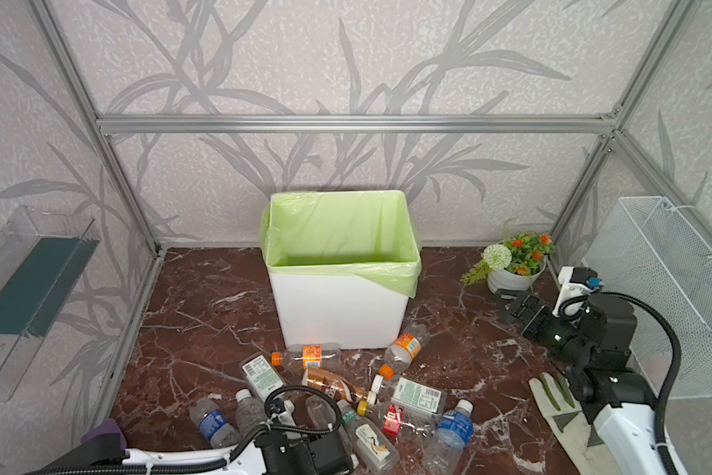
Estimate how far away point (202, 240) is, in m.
1.277
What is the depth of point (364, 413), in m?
0.875
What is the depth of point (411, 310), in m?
1.092
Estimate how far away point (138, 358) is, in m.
1.002
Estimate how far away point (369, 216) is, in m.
0.955
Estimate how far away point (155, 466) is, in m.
0.466
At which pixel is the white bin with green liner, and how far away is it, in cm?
(344, 267), 76.6 cm
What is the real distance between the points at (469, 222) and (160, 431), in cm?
98.4
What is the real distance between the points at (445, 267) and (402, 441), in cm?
52.4
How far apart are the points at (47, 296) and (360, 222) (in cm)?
61.7
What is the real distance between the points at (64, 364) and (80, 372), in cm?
5.8
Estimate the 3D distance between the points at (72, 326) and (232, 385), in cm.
36.8
